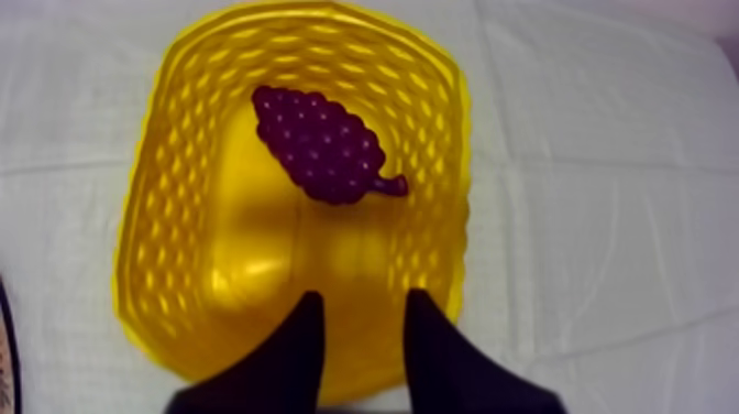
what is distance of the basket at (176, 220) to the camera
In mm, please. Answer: About 245 millimeters from the camera.
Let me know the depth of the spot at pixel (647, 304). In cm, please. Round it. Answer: Roughly 34 centimeters from the viewpoint.
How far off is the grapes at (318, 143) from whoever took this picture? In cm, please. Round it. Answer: 29 centimeters.
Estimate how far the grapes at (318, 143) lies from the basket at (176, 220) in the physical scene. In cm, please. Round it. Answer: Somewhere around 11 centimeters.
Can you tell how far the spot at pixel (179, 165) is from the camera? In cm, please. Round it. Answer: Its depth is about 25 centimeters.
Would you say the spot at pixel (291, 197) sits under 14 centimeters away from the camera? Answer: No
